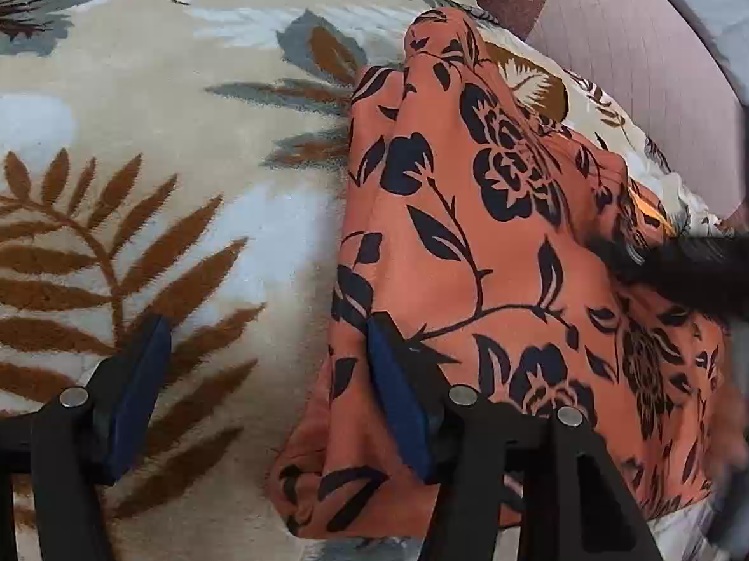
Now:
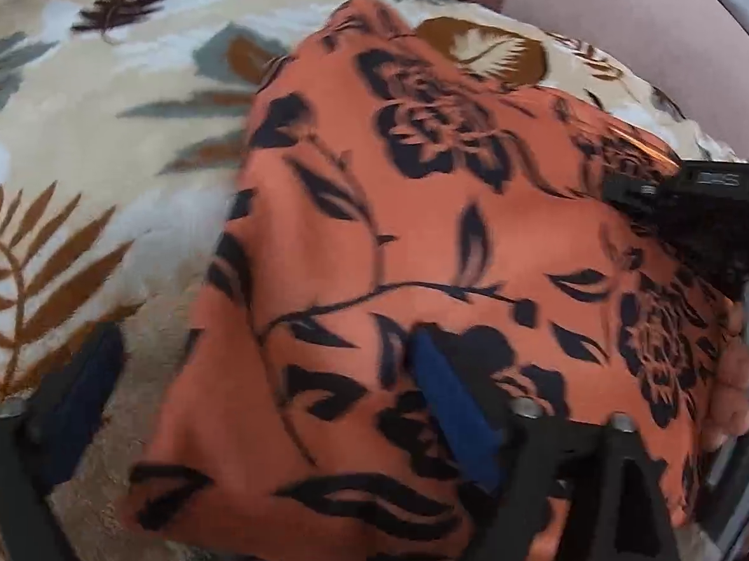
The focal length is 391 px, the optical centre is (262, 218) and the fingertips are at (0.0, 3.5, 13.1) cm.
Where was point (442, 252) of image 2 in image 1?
[529, 279]
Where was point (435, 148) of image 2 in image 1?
[517, 195]
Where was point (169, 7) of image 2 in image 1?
out of view
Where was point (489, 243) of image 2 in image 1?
[560, 272]
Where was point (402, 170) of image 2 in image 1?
[494, 213]
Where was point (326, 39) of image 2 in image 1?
[437, 67]
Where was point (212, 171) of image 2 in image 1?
[315, 170]
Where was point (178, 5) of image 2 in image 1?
out of view
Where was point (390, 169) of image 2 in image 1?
[489, 209]
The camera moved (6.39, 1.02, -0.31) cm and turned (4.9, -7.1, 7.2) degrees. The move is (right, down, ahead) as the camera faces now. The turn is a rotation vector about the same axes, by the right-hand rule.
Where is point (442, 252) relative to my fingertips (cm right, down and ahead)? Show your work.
Match in image 1: (529, 279)
Lens distortion: too large to triangulate
Depth by eye ≈ 11.3 cm
Right of the camera ≈ 5.6 cm
Down from the camera ≈ 1.1 cm
Offset = (right, down, depth) − fingertips = (5.6, 1.1, 11.3) − (0.0, 3.5, 13.1) = (5.6, -2.4, -1.8) cm
Would the fingertips close on that exact spot? no
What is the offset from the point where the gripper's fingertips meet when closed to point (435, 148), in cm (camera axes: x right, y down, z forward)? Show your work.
Match in image 1: (517, 195)
Lens distortion: too large to triangulate
Depth by eye ≈ 13.0 cm
Right of the camera ≈ 6.3 cm
Down from the camera ≈ -2.5 cm
Offset = (right, down, depth) − fingertips = (6.3, -2.5, 13.0) − (0.0, 3.5, 13.1) = (6.3, -6.0, -0.1) cm
Would the fingertips close on that exact spot? no
